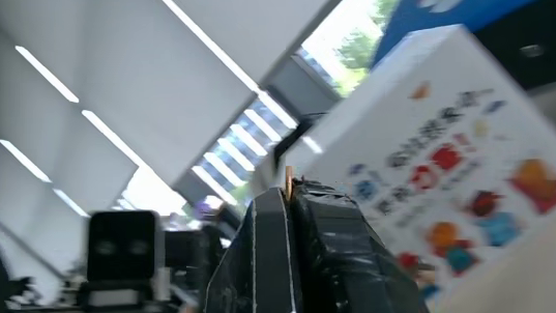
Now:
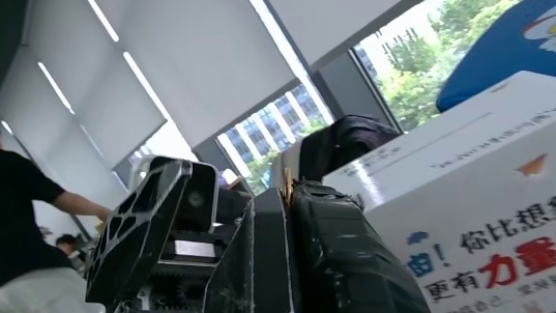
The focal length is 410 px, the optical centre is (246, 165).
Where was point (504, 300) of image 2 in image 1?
[433, 200]
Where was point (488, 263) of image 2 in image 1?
[412, 174]
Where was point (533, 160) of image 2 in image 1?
[418, 87]
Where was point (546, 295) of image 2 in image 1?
[461, 187]
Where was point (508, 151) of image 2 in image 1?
[401, 86]
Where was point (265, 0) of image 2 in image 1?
[206, 30]
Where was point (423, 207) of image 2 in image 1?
[354, 145]
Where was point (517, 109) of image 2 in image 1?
[406, 56]
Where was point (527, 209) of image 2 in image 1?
[427, 125]
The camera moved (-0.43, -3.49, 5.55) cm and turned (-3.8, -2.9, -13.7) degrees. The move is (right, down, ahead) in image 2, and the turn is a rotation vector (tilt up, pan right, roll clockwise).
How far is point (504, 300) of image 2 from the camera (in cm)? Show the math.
Same point in image 1: (433, 200)
Lens distortion: small
Without the rotation = (433, 200) rotated by (3.8, 2.9, 13.7) degrees = (446, 220)
Parallax in y = 220 − 300 = -80 px
Pixels from centre = 220 − 165 = 55 px
Depth = (focal length × move down − pixels from centre × move ahead) ÷ parallax = (410 × (-3.49) − 55 × 5.55) ÷ (-80) = (-1430.9 − 305.25) ÷ (-80) = -1736.15 ÷ (-80) = 21.7 cm
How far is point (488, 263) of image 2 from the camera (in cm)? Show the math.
Same point in image 1: (412, 174)
Lens distortion: small
Without the rotation = (412, 174) rotated by (3.8, 2.9, 13.7) degrees = (432, 189)
Parallax in y = 189 − 263 = -74 px
Pixels from centre = 189 − 165 = 24 px
Depth = (focal length × move down − pixels from centre × move ahead) ÷ parallax = (410 × (-3.49) − 24 × 5.55) ÷ (-74) = (-1430.9 − 133.2) ÷ (-74) = -1564.1 ÷ (-74) = 21.1 cm
